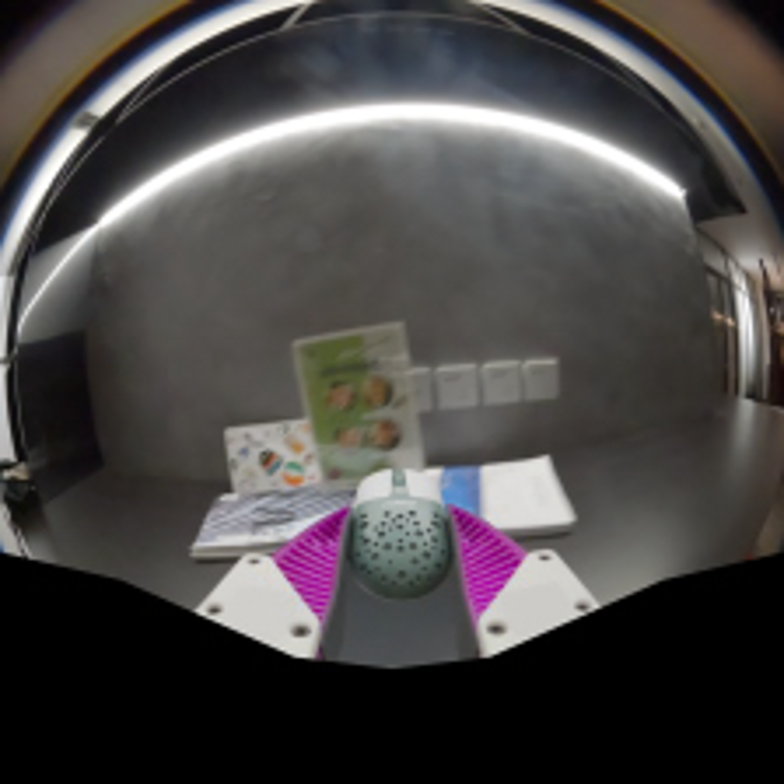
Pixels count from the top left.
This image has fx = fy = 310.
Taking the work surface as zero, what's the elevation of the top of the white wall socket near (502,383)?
8.9 inches.

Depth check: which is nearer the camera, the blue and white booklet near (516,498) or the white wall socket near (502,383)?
The blue and white booklet.

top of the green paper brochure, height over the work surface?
12.2 inches.

